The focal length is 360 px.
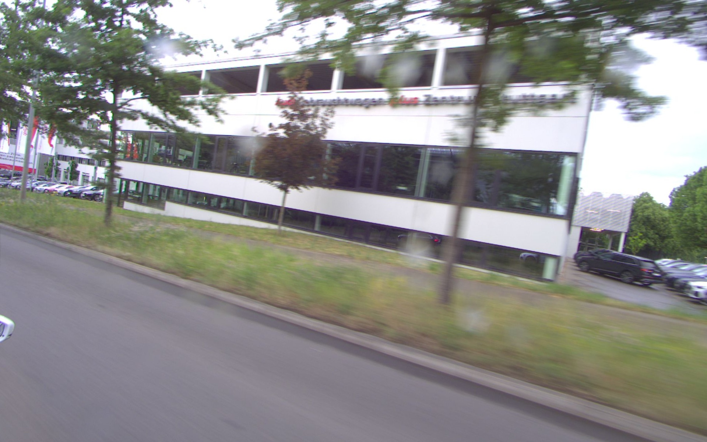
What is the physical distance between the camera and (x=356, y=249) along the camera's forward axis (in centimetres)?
1608

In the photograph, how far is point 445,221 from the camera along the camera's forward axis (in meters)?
17.0

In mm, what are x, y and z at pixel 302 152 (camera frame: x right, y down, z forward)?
(-2597, -3745, 18019)

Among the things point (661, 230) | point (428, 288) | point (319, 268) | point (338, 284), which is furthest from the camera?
point (661, 230)

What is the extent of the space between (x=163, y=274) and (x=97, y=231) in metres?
4.90

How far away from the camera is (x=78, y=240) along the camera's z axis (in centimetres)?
986

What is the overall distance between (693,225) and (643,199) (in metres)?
26.2

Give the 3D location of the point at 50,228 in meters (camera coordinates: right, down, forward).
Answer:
(-9.30, -0.06, 11.09)

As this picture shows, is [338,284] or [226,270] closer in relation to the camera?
[338,284]

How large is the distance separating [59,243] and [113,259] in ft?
9.22

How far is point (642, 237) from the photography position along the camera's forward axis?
76.7 meters

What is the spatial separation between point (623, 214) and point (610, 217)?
1.51 metres

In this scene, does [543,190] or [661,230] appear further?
[661,230]

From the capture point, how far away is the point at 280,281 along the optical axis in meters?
6.61

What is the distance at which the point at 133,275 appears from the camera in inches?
293

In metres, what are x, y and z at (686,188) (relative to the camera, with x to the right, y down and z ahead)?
(55.16, -6.79, 60.50)

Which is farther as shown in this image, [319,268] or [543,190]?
[543,190]

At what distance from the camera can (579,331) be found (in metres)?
4.76

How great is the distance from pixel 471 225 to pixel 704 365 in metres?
11.9

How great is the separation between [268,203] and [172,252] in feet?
44.9

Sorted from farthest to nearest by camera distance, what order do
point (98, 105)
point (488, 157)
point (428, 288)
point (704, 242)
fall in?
point (704, 242)
point (98, 105)
point (428, 288)
point (488, 157)

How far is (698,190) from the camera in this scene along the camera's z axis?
2195 inches

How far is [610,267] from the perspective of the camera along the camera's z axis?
23.5 meters
